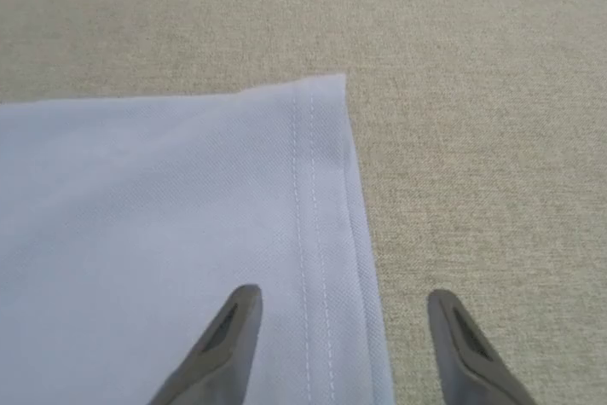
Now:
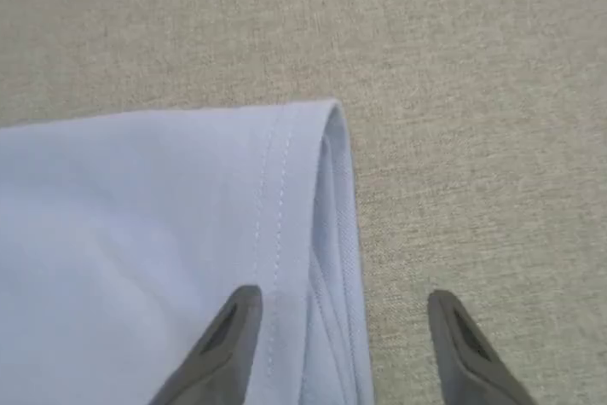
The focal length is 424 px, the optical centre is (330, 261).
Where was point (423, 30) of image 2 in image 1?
[468, 243]
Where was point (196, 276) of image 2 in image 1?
out of view
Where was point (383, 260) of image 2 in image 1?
out of view
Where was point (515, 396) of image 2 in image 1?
on the gripper
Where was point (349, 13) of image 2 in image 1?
[389, 210]
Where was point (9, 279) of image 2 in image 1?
out of view
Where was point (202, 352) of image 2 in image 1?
on the gripper
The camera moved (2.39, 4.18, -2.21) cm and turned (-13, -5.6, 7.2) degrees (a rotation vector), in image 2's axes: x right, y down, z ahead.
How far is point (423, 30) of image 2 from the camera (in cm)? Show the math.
In image 1: (468, 243)
Lens distortion: small
Corrected for the turn = (468, 243) rotated by (13, 5.6, -7.2) degrees = (513, 120)
Disparity in x = 513 - 423 = 90 px
Pixels from centre = 513 - 330 = 183 px
Depth = (focal length * move right - pixels from centre * move ahead) / disparity = (424 * 2.39 - 183 * (-2.21)) / 90 = (1013.36 - (-404.43)) / 90 = 1417.79 / 90 = 15.8 cm
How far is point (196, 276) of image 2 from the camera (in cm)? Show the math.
In image 1: out of view, so can't triangulate
Estimated depth: about 13.7 cm
